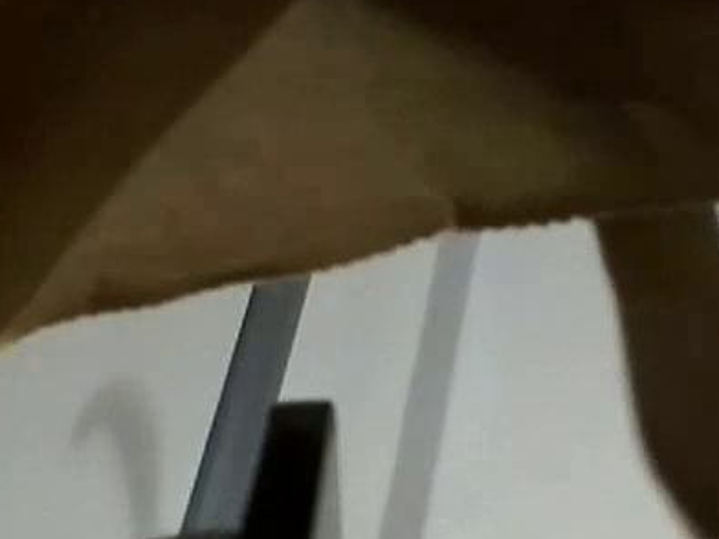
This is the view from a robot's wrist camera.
Prompt: Is the separation between the point at (x=540, y=373) and the camera under 1000 mm?
Response: Yes

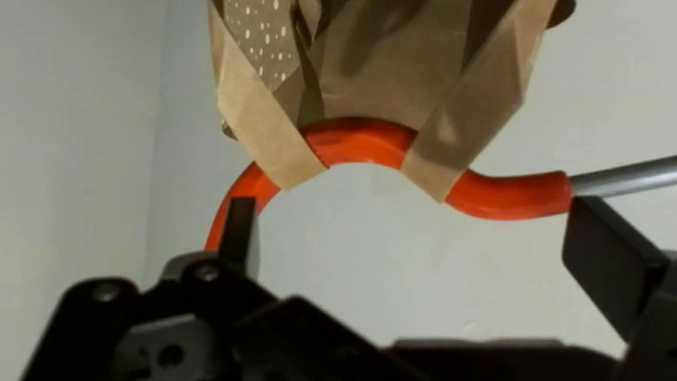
Prompt: Is the separation between the hook at (x=360, y=140) and the camera under 100 mm?
Response: No

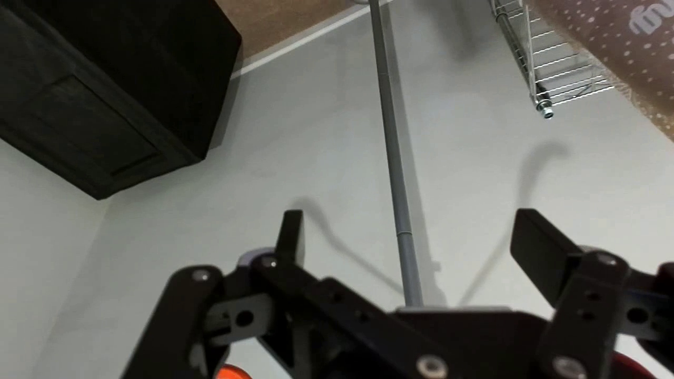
Prompt: Is the separation between the point at (x=481, y=156) and the camera under 1700 mm?
Response: Yes

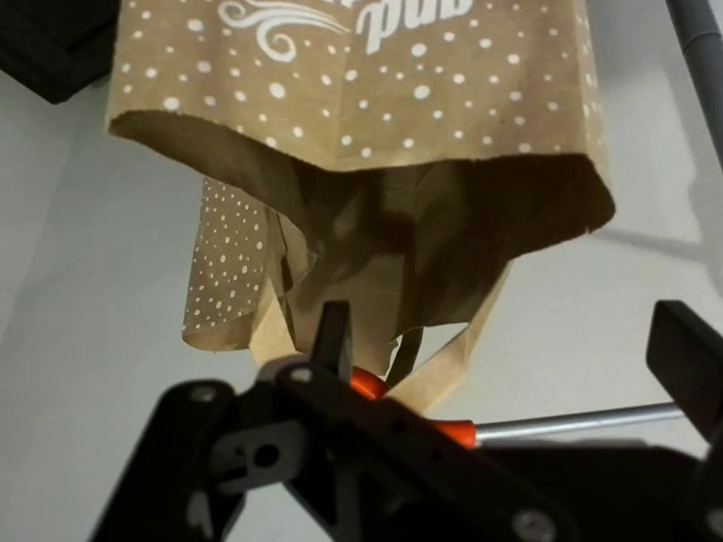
Prompt: Is the separation between the bag at (x=367, y=113) and the camera under 400 mm?
Response: Yes

